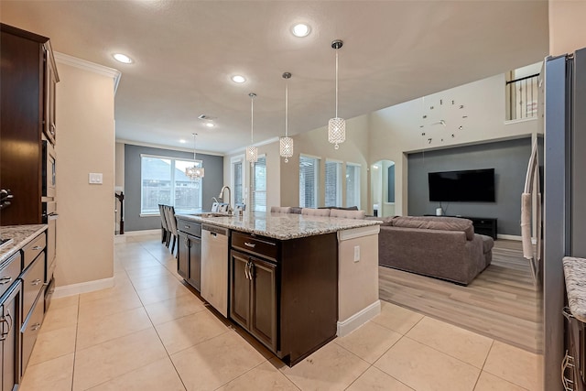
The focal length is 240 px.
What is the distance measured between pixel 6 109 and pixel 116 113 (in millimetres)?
2656

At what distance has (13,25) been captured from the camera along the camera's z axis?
2.06 metres

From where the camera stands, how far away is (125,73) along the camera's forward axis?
9.42 ft

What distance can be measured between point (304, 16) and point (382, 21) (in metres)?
0.66

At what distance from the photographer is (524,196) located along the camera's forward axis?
1.19m

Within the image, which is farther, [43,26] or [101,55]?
[101,55]

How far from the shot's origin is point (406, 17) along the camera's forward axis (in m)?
1.96

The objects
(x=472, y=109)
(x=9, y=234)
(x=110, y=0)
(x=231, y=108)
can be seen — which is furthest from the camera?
(x=472, y=109)

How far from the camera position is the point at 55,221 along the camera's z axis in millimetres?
2510

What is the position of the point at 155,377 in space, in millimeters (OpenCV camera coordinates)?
(-855, 1130, 1479)

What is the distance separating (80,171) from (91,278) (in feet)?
4.05

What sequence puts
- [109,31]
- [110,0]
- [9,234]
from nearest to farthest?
[9,234] → [110,0] → [109,31]

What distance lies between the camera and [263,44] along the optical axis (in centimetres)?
230

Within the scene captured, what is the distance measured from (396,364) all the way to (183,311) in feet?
6.25

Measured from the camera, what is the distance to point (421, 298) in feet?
8.51

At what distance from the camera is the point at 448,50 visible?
2383mm

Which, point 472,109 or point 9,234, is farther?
point 472,109

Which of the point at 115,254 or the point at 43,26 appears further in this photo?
the point at 115,254

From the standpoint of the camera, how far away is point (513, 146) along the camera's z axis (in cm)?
592

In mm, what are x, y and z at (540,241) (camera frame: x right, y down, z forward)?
(1176, 217, 1132)

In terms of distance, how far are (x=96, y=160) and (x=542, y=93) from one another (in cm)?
387

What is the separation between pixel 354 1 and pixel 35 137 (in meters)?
2.73

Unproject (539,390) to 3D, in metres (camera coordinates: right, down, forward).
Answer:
(1.37, 1.08, 1.32)
